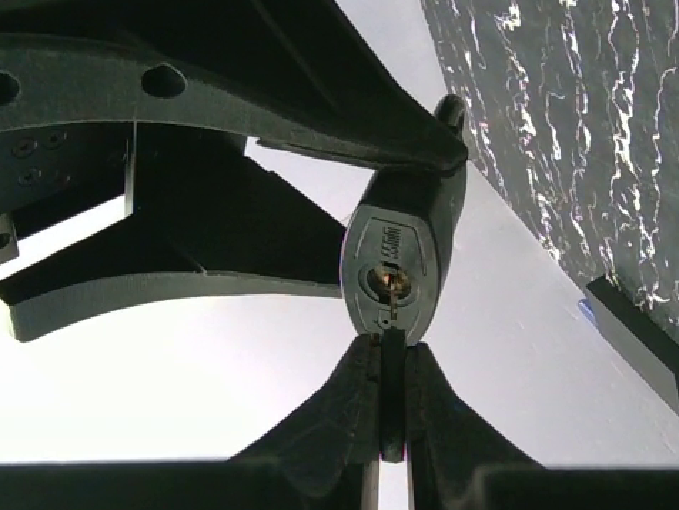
By my estimate, point (x=626, y=217) is 0.55 metres from the camera.
By my estimate, point (x=542, y=425) is 0.77 metres from the camera.
By my estimate, point (x=270, y=222) is 0.22 metres from the camera.
By my estimate, point (x=116, y=249) is 0.20 metres from the camera.
By my estimate, point (x=605, y=185) is 0.55 metres from the camera.
